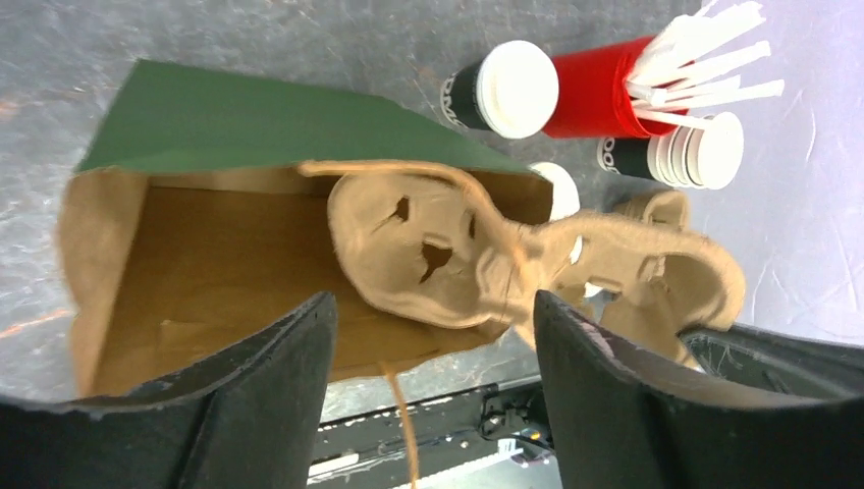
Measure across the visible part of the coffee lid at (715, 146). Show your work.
Physical size ≈ 8.4 cm
Edges: (715, 116), (715, 188)
Size in pixels = 188 - 116 = 72 px
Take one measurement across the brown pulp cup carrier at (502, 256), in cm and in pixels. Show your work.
Physical size ≈ 21.0 cm
Edges: (332, 236), (744, 286)
Size in pixels = √((744 - 332)² + (286 - 236)²) = 415 px
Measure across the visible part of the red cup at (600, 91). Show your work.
Physical size ≈ 10.0 cm
Edges: (591, 50), (610, 137)
Size in pixels = √((610 - 591)² + (137 - 50)²) = 89 px
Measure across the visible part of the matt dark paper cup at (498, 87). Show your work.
Physical size ≈ 8.4 cm
Edges: (481, 61), (529, 136)
Size in pixels = √((529 - 481)² + (136 - 61)²) = 89 px
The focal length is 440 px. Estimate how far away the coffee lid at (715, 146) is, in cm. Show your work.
Distance = focal length · physical size / size in pixels = 440 · 8.4 / 72 = 51.3 cm
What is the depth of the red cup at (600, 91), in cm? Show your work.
Distance = focal length · physical size / size in pixels = 440 · 10.0 / 89 = 49.4 cm
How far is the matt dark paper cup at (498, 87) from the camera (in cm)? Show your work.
Distance = focal length · physical size / size in pixels = 440 · 8.4 / 89 = 41.5 cm
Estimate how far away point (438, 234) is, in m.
0.282
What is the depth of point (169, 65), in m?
0.374
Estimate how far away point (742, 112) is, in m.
0.675
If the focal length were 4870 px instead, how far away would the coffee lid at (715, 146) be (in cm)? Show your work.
Distance = focal length · physical size / size in pixels = 4870 · 8.4 / 72 = 568.2 cm
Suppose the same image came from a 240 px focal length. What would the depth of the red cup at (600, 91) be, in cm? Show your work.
Distance = focal length · physical size / size in pixels = 240 · 10.0 / 89 = 27.0 cm
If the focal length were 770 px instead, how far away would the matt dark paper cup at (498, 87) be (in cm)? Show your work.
Distance = focal length · physical size / size in pixels = 770 · 8.4 / 89 = 72.7 cm
